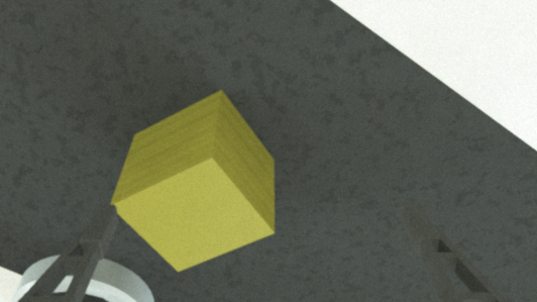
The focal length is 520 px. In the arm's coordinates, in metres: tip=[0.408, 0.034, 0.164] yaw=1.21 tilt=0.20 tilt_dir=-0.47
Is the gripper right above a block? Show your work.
Block: at (198, 184)
Where the gripper would land: (262, 62)
Offset right in the image ≈ -0.027 m
Offset up in the image ≈ -0.030 m
Image right, in the arm's axes = (cos(yaw), sin(yaw)) = (cos(1.21), sin(1.21)) = (0.353, 0.936)
Image up, in the arm's axes = (-sin(yaw), cos(yaw)) = (-0.936, 0.353)
Move = offset right * image right + offset up * image up = -0.027 * (0.353, 0.936) + (-0.030) * (-0.936, 0.353) = (0.019, -0.036) m
New position = tip + move = (0.408, 0.034) + (0.019, -0.036) = (0.427, -0.002) m
Length of the move = sqrt(0.019^2 + (-0.036)^2) = 0.041 m
Lined up (within 0.02 m)? 0.041 >= 0.02, so no
